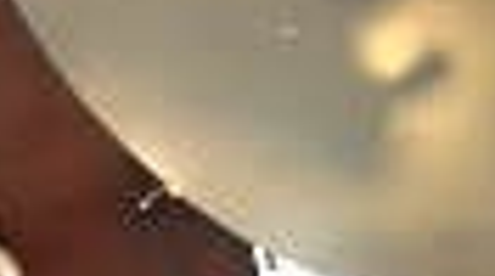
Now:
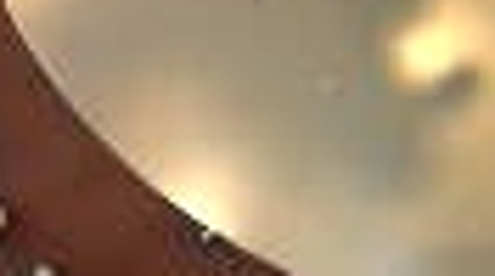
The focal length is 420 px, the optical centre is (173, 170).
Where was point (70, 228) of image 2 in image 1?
[7, 180]
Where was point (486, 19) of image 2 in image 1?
[461, 12]
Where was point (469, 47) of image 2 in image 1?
[441, 39]
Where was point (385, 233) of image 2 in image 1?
[326, 208]
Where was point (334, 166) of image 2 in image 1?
[287, 131]
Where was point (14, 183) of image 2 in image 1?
out of view
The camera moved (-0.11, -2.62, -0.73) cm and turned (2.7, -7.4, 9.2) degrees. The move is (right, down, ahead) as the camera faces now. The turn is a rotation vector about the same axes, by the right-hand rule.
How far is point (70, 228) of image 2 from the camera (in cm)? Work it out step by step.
Same point in image 1: (7, 180)
Lens distortion: too large to triangulate
Depth by eye ≈ 141.5 cm
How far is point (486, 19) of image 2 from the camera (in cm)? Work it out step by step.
Same point in image 1: (461, 12)
Lens distortion: too large to triangulate
Depth by eye ≈ 22.1 cm
